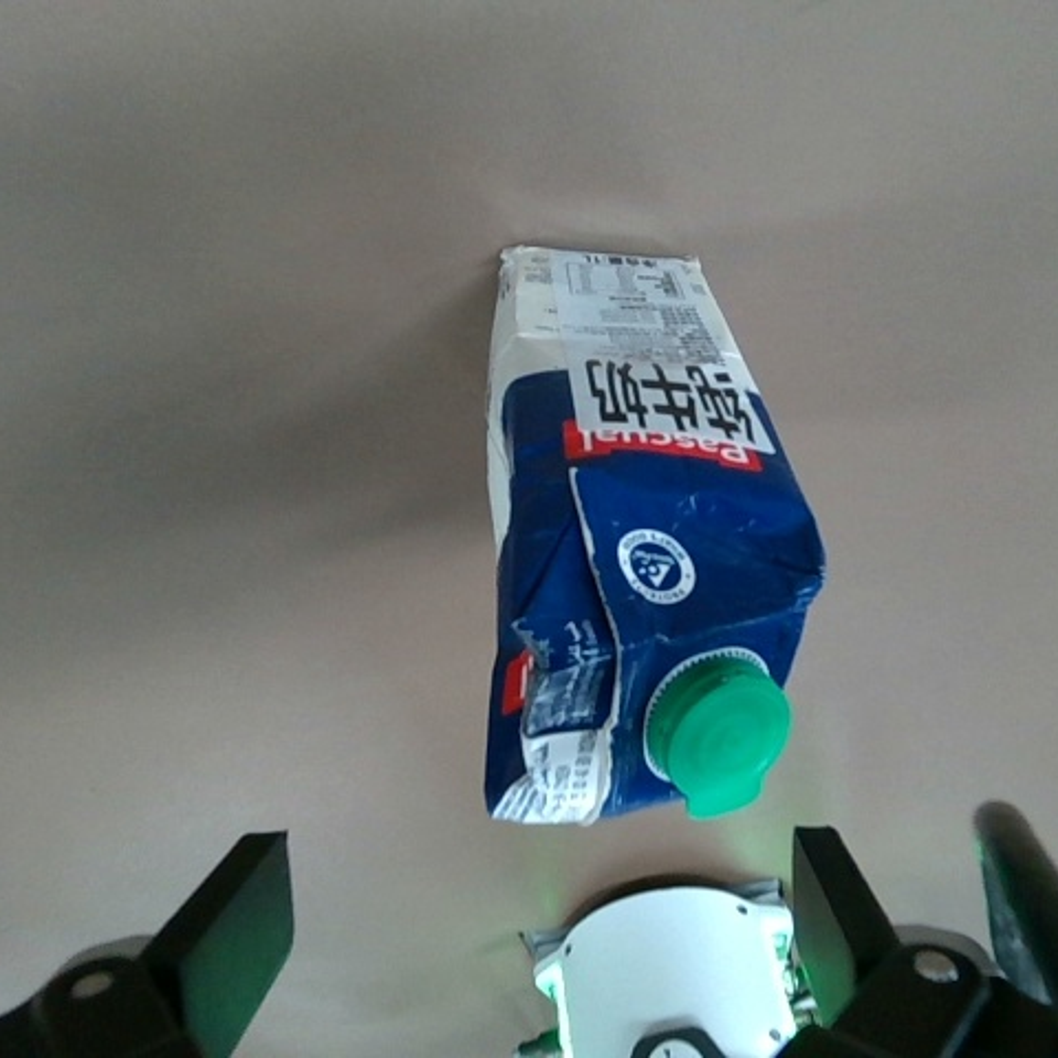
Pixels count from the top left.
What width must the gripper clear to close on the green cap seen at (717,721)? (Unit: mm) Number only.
30

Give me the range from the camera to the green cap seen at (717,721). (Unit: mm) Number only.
178

